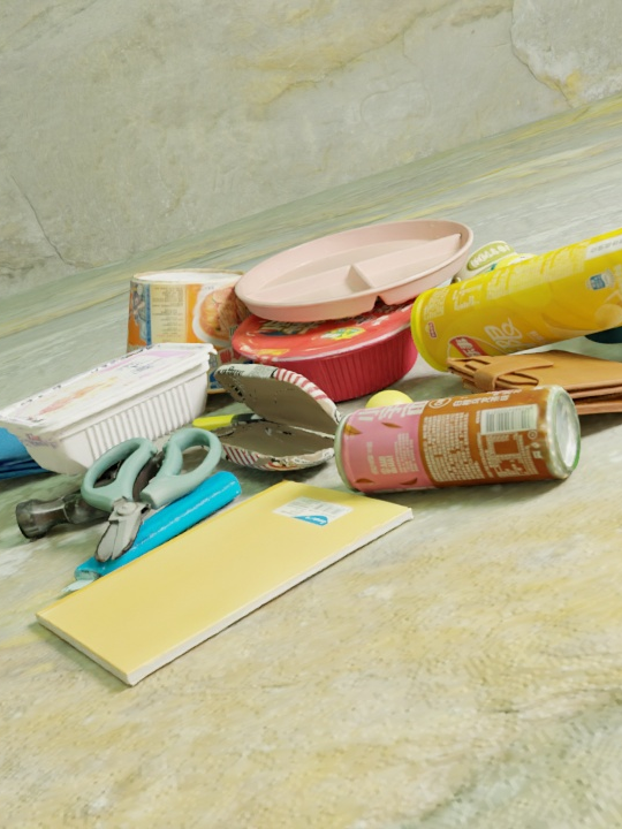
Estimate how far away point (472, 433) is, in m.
0.643
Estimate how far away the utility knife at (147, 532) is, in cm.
74.7
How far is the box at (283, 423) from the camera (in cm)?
83.2
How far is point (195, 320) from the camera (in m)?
1.034
